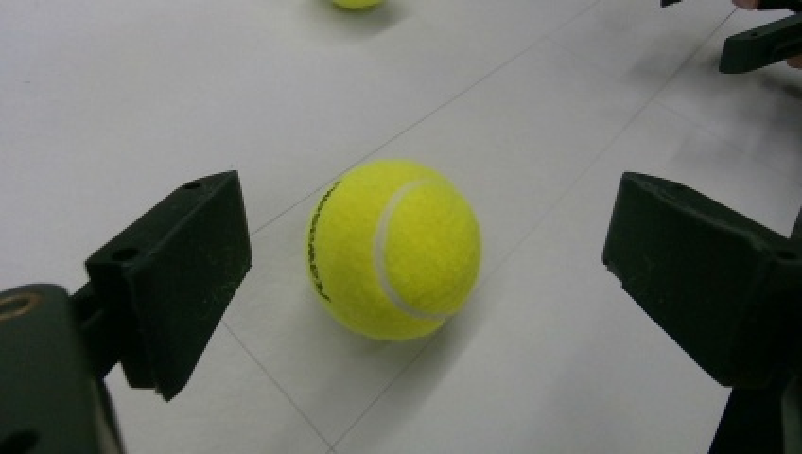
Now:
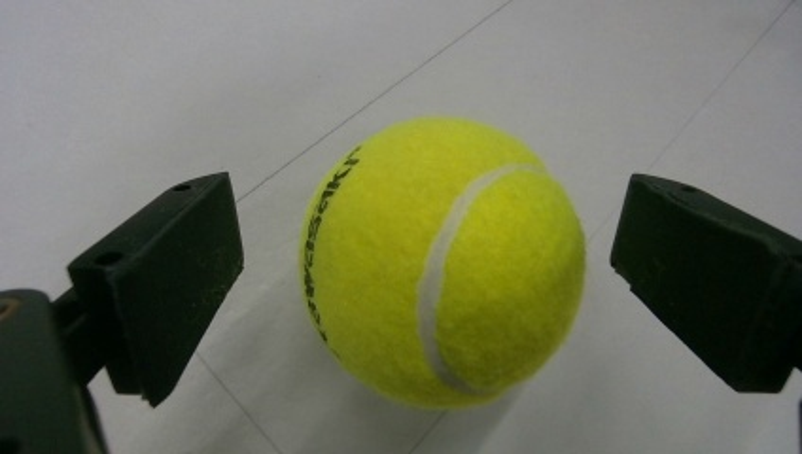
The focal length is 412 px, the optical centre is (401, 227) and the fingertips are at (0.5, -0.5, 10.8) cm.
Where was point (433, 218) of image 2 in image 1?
[380, 203]
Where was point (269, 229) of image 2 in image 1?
[281, 247]
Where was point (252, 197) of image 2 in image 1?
[269, 227]
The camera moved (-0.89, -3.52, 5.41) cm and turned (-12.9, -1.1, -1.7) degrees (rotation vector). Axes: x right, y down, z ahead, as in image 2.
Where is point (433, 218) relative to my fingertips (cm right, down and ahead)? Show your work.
In image 1: (380, 203)
Lens distortion: small
With the camera's turn undone = (380, 203) rotated by (12.9, 1.1, 1.7) degrees = (389, 107)
Parallax in y = 107 - 218 = -111 px
Pixels from centre = 107 - 227 = -120 px
Depth = (focal length * move down - pixels from centre * move ahead) / parallax = (412 * (-3.52) - (-120) * 5.41) / (-111) = (-1450.24 - (-649.2)) / (-111) = -801.04 / (-111) = 7.2 cm
Right of the camera = (x - centre x) * depth / focal length = (433 - 401) * 7.2 / 412 = 0.6 cm
Down from the camera = (y - centre y) * depth / focal length = (218 - 227) * 7.2 / 412 = -0.2 cm
Offset = (right, down, depth) - fingertips = (0.6, -0.2, 7.2) - (0.5, -0.5, 10.8) = (0.1, 0.3, -3.6) cm
Is that point where the fingertips would close? maybe
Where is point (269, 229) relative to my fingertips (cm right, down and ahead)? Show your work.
In image 1: (281, 247)
Lens distortion: small
With the camera's turn undone = (281, 247) rotated by (12.9, 1.1, 1.7) degrees = (289, 150)
Parallax in y = 150 - 229 = -79 px
Pixels from centre = 150 - 227 = -77 px
Depth = (focal length * move down - pixels from centre * move ahead) / parallax = (412 * (-3.52) - (-77) * 5.41) / (-79) = (-1450.24 - (-416.57)) / (-79) = -1033.67 / (-79) = 13.1 cm
Right of the camera = (x - centre x) * depth / focal length = (269 - 401) * 13.1 / 412 = -4.2 cm
Down from the camera = (y - centre y) * depth / focal length = (229 - 227) * 13.1 / 412 = 0.1 cm
Offset = (right, down, depth) - fingertips = (-4.2, 0.1, 13.1) - (0.5, -0.5, 10.8) = (-4.7, 0.6, 2.3) cm
Is that point where the fingertips would close? no
